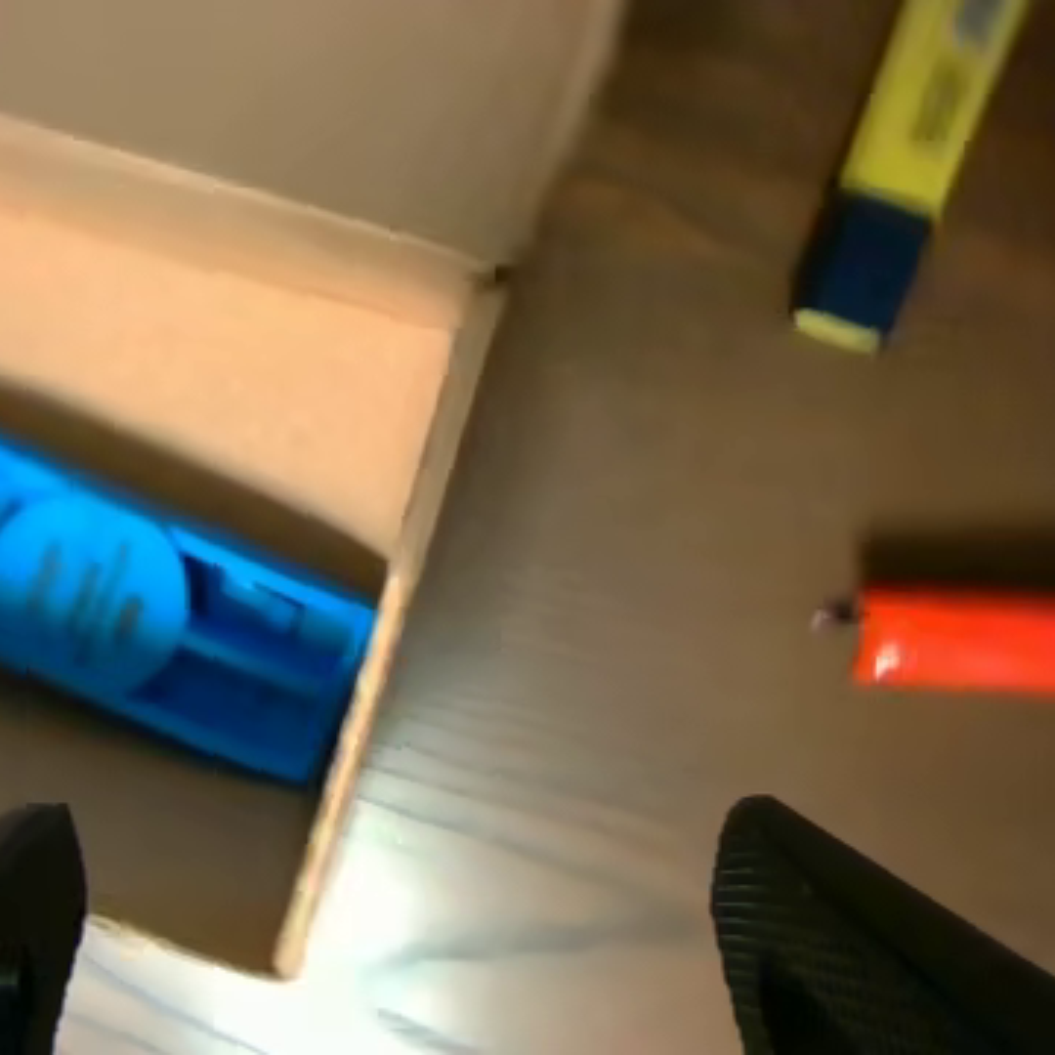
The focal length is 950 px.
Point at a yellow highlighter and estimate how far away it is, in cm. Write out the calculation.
Position in the image: (918, 106)
Opposite edges: (853, 140), (950, 181)
Span in the image = sqrt((950 - 853)**2 + (181 - 140)**2) = 105 px
True span ~ 2.5 cm
Distance = focal length * true span / span in the image = 950 * 2.5 / 105 = 22.6 cm
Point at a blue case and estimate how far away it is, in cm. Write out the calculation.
Position in the image: (104, 596)
Opposite edges: (62, 687), (144, 505)
Span in the image = sqrt((144 - 62)**2 + (687 - 505)**2) = 200 px
True span ~ 5.2 cm
Distance = focal length * true span / span in the image = 950 * 5.2 / 200 = 24.7 cm
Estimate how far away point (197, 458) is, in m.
0.266
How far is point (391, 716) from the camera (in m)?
0.271
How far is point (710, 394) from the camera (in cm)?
25.4
